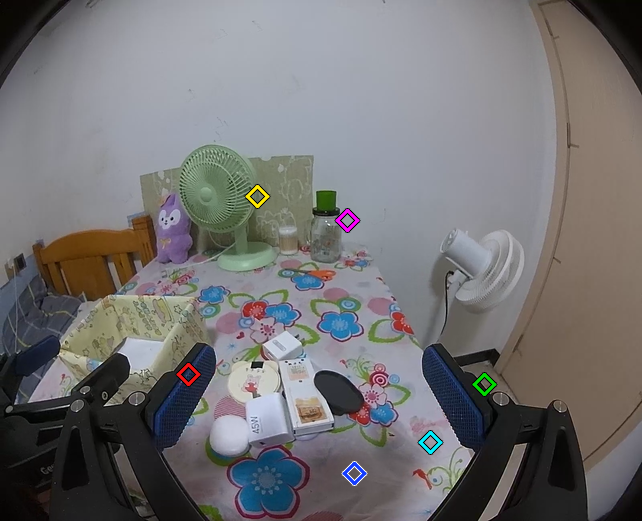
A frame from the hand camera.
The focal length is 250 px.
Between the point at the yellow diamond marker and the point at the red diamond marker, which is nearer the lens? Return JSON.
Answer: {"estimate": "point at the red diamond marker"}
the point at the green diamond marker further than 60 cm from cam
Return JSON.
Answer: {"estimate": true}
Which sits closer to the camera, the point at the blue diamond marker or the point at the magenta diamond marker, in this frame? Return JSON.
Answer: {"estimate": "point at the blue diamond marker"}
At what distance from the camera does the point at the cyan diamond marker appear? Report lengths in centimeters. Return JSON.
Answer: {"estimate_cm": 22.0}
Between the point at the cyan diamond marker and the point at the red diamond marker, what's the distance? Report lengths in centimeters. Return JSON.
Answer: {"estimate_cm": 27.8}
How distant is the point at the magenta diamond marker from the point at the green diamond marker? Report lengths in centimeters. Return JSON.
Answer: {"estimate_cm": 114.1}
